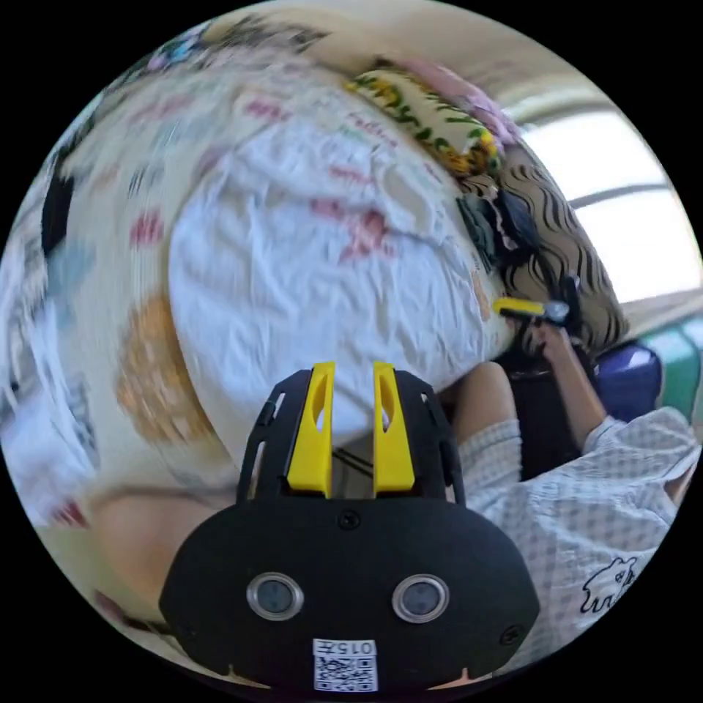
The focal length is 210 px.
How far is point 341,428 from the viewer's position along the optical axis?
29.4 centimetres

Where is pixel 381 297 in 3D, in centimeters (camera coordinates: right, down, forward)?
(4.9, -11.2, 36.6)

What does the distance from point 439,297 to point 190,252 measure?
19.70 inches

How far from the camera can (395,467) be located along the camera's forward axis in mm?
65

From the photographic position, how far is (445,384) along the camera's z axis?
46.9 centimetres

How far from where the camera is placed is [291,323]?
270mm

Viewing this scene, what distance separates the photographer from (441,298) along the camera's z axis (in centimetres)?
47.0

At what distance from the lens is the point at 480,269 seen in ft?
2.428

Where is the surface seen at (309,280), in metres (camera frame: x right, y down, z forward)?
(-0.068, -0.117, 0.292)

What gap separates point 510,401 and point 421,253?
1.661ft

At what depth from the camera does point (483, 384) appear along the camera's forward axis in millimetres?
566

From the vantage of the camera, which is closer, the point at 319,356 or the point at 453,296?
the point at 319,356

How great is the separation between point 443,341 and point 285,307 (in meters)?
0.352

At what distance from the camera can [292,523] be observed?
4.4cm

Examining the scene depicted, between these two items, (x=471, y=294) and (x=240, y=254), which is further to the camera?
(x=471, y=294)

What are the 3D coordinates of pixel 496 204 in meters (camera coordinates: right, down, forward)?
(0.673, -0.733, 0.669)

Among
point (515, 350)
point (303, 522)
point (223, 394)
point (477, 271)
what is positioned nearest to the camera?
point (303, 522)

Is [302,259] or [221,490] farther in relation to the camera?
[302,259]

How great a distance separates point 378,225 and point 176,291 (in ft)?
1.304

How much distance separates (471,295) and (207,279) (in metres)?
0.712

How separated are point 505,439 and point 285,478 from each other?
0.578 m

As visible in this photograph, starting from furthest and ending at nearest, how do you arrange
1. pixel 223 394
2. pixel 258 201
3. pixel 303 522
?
pixel 258 201 > pixel 223 394 > pixel 303 522

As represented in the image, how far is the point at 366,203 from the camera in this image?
0.382m
